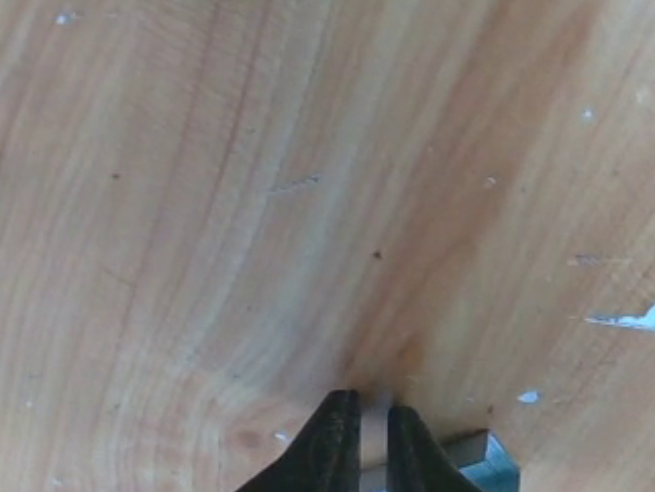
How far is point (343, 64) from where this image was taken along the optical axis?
4.50 inches

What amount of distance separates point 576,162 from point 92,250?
0.277 feet

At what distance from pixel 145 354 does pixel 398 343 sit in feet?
0.167

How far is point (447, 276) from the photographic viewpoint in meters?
0.129

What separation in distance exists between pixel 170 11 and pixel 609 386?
92 mm

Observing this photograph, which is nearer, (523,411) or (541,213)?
(541,213)

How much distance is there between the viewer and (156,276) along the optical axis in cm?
14.5

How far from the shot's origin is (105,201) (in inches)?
5.45

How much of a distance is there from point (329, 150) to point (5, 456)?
0.387 feet

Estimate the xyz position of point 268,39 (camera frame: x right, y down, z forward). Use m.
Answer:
(-0.008, -0.029, 0.115)

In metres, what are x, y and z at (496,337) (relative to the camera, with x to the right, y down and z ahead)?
(0.029, 0.016, 0.133)

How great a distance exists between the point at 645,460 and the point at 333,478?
69 millimetres

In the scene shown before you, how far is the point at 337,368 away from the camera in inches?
5.73

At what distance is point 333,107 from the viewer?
11.8 centimetres

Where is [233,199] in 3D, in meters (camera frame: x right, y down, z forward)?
(-0.015, -0.007, 0.131)

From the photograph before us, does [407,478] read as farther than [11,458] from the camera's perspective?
No

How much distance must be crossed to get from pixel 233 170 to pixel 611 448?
8.2cm

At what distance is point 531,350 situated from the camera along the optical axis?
13.2cm

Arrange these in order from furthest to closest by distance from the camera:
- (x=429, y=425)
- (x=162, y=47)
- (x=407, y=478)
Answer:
1. (x=429, y=425)
2. (x=162, y=47)
3. (x=407, y=478)

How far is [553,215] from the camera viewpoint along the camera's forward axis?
0.388 ft

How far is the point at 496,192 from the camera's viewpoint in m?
0.119

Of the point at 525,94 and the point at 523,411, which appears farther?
the point at 523,411

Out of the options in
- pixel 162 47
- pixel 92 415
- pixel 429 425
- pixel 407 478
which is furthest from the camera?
pixel 92 415
